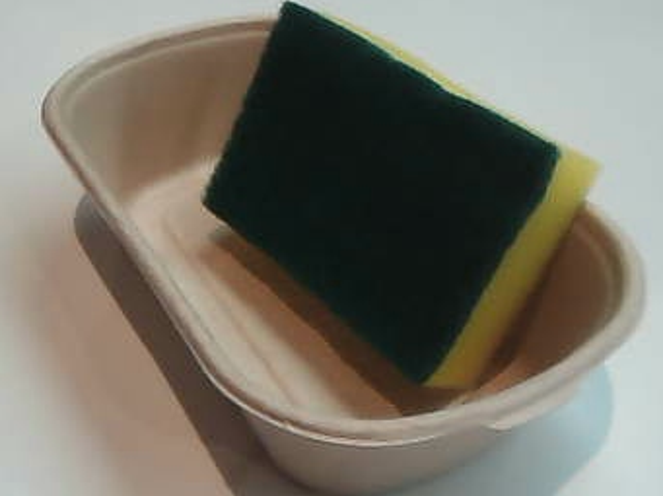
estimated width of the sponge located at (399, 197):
6.9 cm
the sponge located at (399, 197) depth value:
23.8 cm
